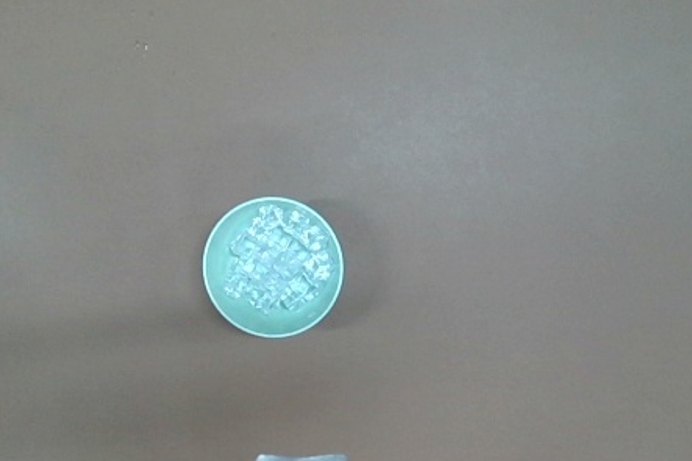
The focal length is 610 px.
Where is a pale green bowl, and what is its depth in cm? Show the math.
Position in the image: (275, 324)
Opposite edges: (203, 267), (342, 267)
Apparent size = 342 - 203 = 139 px
Actual size ≈ 13.4 cm
Depth = focal length · actual size / apparent size = 610 · 13.4 / 139 = 58.8 cm
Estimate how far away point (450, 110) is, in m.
0.595
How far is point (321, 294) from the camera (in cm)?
59.8
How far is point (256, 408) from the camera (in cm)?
65.4
